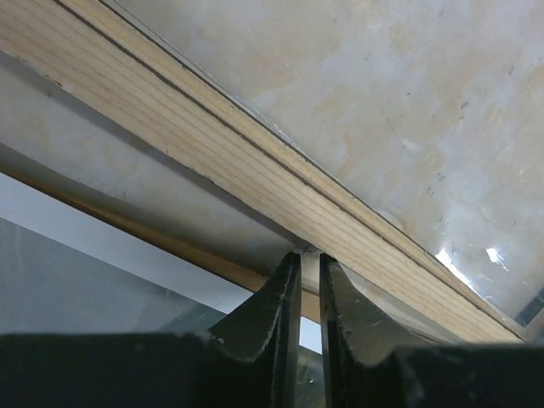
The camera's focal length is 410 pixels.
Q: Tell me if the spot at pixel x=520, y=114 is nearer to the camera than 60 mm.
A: no
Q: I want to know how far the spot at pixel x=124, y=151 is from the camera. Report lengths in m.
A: 0.121 m
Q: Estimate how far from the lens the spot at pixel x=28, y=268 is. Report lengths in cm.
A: 12.5 cm
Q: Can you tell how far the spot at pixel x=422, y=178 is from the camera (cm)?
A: 15.4 cm
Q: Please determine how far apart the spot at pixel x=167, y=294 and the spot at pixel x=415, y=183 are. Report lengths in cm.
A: 9.9 cm
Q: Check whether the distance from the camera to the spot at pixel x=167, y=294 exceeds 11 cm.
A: yes
